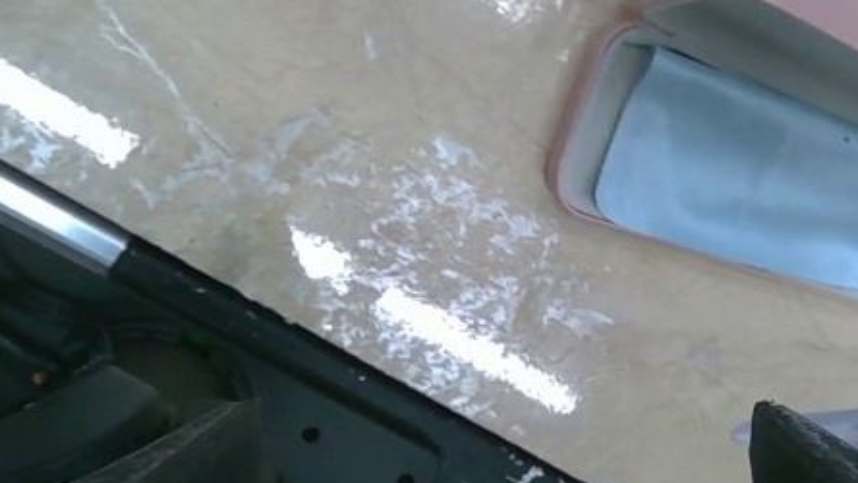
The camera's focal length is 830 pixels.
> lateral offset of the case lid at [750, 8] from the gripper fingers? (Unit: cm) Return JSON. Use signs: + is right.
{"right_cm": 6.1}
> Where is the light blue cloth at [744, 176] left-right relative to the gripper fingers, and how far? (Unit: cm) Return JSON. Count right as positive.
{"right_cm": 7.9}
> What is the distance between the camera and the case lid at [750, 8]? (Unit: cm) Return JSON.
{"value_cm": 21.9}
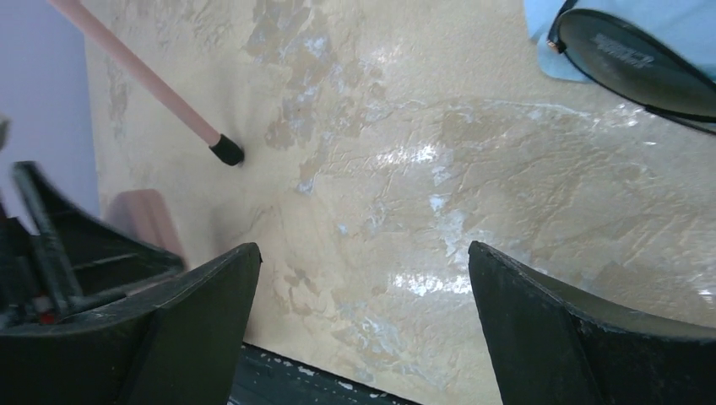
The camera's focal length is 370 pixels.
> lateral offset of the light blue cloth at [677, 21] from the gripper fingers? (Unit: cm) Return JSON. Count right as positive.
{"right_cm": 11.6}
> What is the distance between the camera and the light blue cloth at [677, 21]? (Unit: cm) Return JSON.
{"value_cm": 13.2}
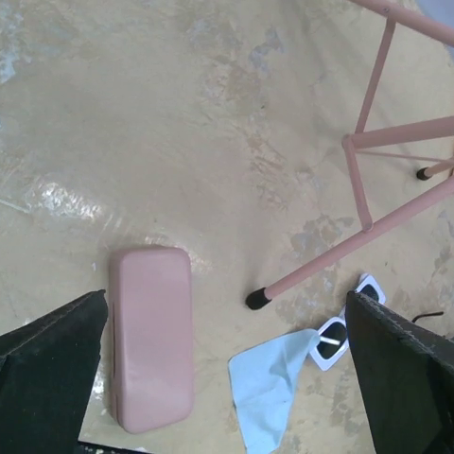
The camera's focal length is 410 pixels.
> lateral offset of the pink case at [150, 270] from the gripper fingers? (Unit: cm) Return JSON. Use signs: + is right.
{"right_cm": -7.6}
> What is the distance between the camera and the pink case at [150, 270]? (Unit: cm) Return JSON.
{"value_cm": 35.6}
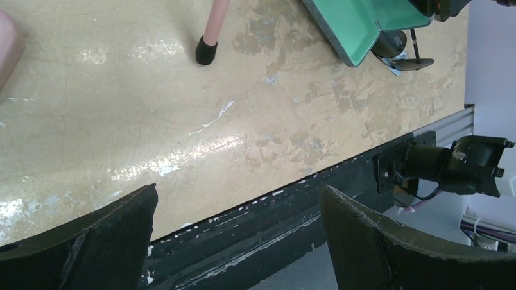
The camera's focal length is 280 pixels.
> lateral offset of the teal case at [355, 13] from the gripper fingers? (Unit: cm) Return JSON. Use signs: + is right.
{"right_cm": 14.4}
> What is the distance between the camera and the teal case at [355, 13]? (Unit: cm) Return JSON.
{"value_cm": 36.1}
